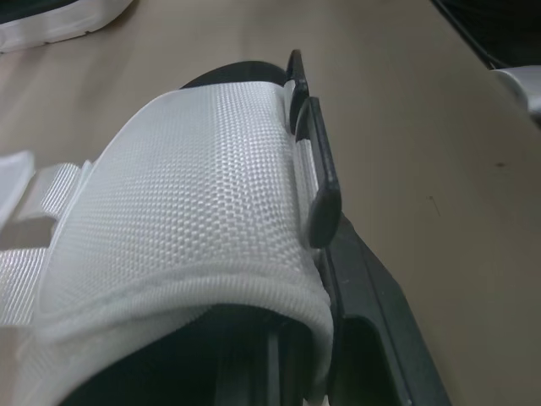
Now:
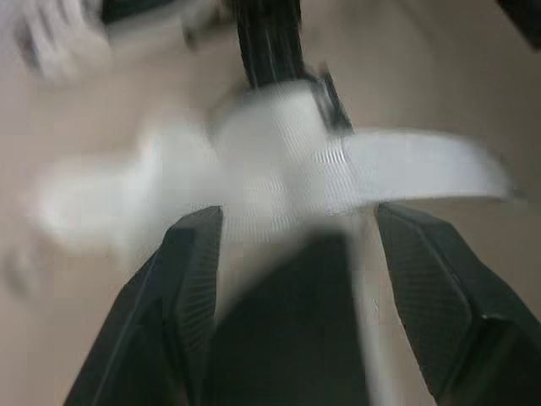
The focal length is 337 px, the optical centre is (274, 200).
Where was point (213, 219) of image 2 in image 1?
on the gripper
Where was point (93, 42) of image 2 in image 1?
out of view
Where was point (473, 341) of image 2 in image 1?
on the gripper
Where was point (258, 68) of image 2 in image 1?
moved
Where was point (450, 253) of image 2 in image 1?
on the gripper
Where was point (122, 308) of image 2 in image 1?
on the gripper
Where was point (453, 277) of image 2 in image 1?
on the gripper
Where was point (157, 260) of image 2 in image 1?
on the gripper
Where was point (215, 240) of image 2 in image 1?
on the gripper
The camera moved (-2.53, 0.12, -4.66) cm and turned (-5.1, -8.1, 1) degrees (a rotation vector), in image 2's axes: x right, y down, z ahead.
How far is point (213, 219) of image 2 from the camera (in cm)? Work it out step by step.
Same point in image 1: it moves with the camera, so can't triangulate
Estimated depth ≈ 8.6 cm
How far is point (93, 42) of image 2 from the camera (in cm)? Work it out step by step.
Same point in image 1: out of view, so can't triangulate
Estimated depth ≈ 33.7 cm
